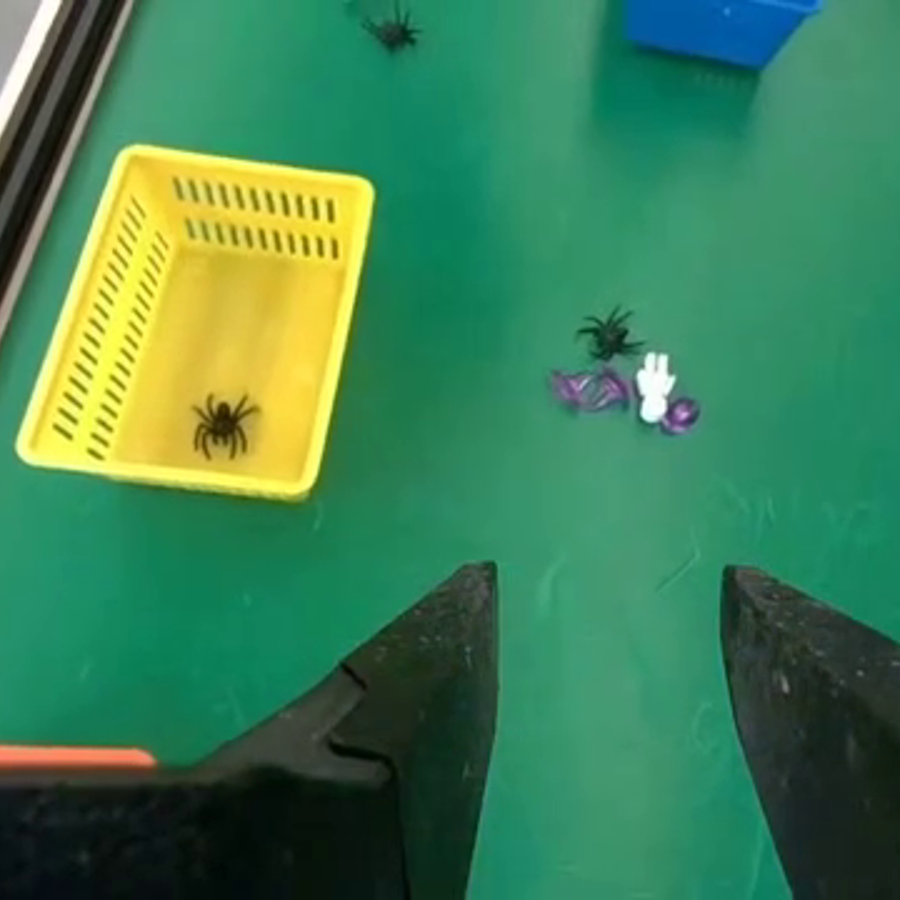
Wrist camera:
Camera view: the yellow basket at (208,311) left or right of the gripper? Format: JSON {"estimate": "left"}
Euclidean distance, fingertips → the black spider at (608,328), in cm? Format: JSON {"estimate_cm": 32.1}
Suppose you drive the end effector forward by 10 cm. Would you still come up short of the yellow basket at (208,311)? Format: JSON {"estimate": true}
